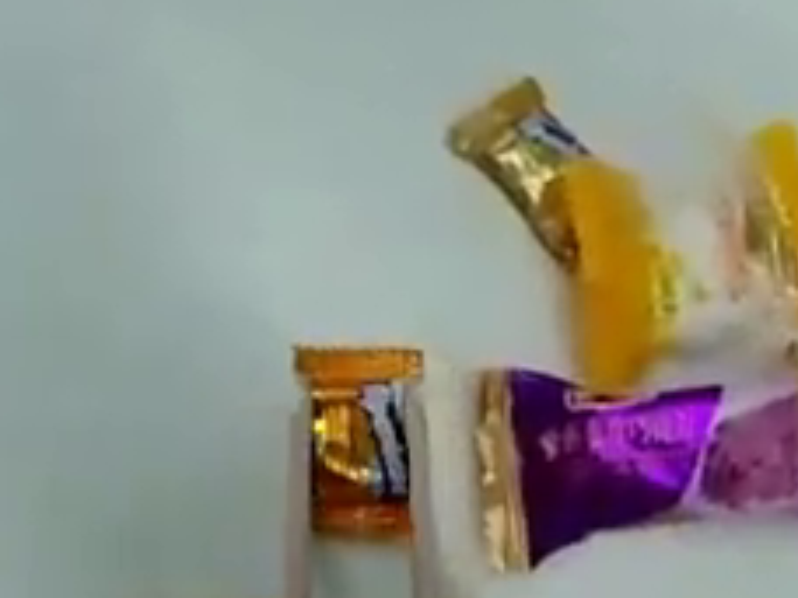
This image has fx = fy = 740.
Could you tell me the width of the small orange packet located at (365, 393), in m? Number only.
0.020
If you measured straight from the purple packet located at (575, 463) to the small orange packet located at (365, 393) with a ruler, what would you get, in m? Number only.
0.045
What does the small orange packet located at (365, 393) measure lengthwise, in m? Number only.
0.039
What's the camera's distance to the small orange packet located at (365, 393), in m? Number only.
0.149
